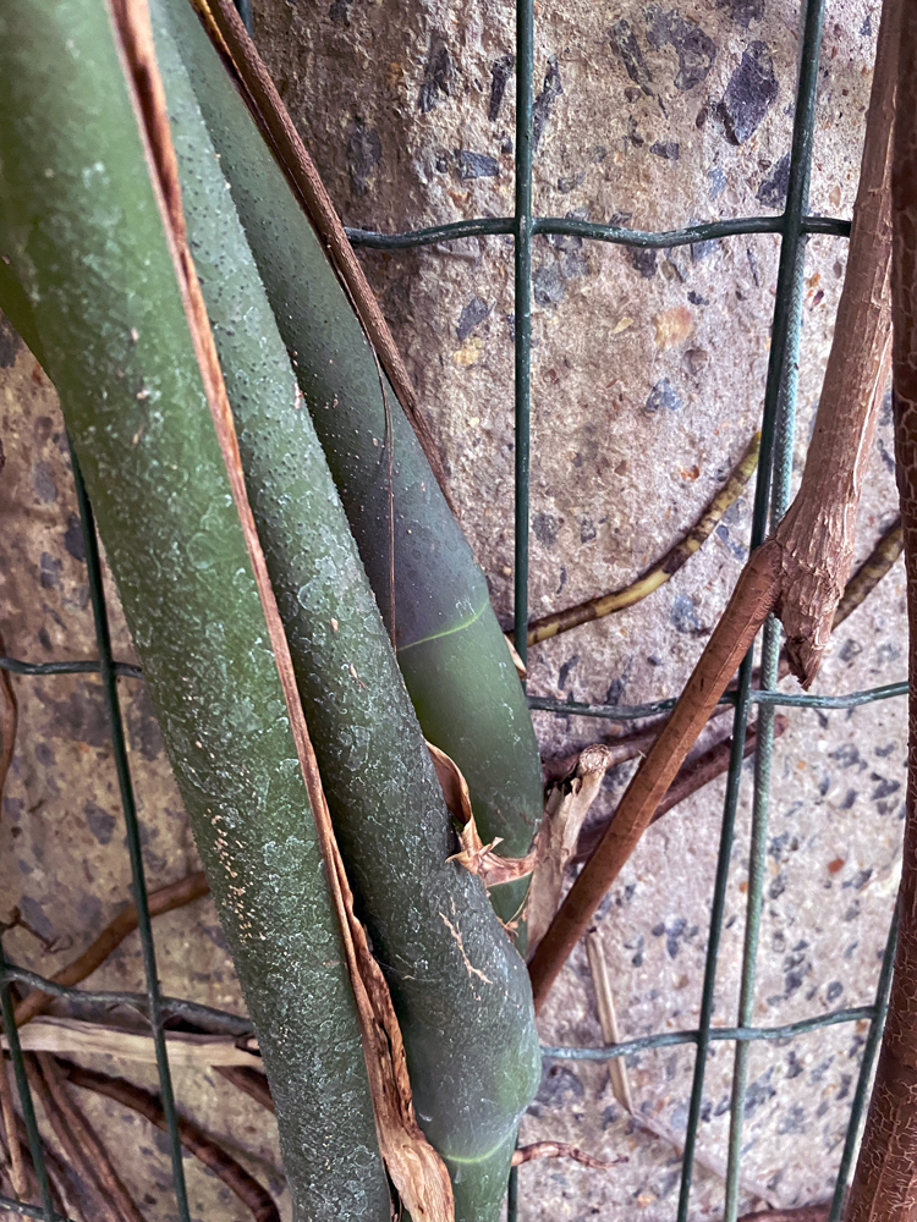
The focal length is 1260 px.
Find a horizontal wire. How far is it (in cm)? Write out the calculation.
Pixel: (596, 231)
Edges: (350, 235), (849, 227)
Apparent span = sqrt((849 - 350)**2 + (235 - 227)**2) = 499 px
Physical span ~ 9.5 cm
Distance = focal length * physical span / apparent span = 1260 * 9.5 / 499 = 24.0 cm
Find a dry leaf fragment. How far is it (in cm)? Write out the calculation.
Pixel: (563, 835)
Edges: (528, 942), (597, 744)
Apparent span = sqrt((597 - 528)**2 + (942 - 744)**2) = 210 px
Physical span ~ 4.4 cm
Distance = focal length * physical span / apparent span = 1260 * 4.4 / 210 = 26.4 cm
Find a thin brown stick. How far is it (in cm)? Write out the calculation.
Pixel: (660, 764)
Edges: (536, 1009), (778, 551)
Apparent span = sqrt((778 - 536)**2 + (1009 - 551)**2) = 518 px
Physical span ~ 10.5 cm
Distance = focal length * physical span / apparent span = 1260 * 10.5 / 518 = 25.5 cm
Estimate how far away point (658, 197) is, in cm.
25.7
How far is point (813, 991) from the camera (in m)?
0.32
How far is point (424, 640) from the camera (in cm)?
22.8
